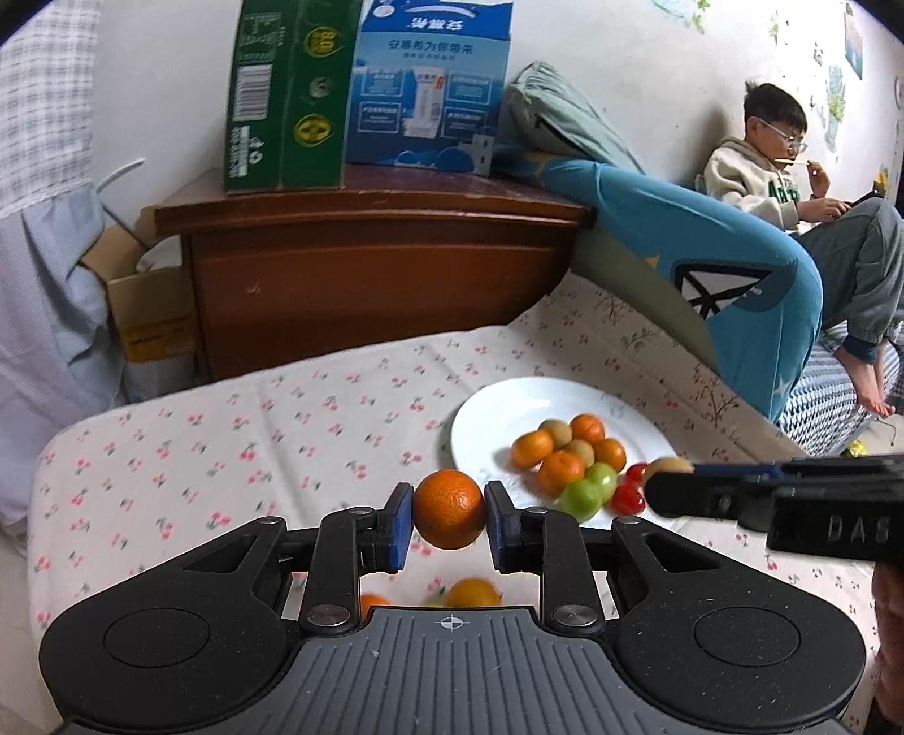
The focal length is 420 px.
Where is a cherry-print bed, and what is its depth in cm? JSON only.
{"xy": [226, 430], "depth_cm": 31.2}
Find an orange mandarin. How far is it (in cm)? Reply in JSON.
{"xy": [450, 509], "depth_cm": 13.4}
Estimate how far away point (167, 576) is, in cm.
6.1
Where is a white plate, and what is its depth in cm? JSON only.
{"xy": [509, 405], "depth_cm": 38.5}
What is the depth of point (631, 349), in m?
0.427
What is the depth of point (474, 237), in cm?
44.9
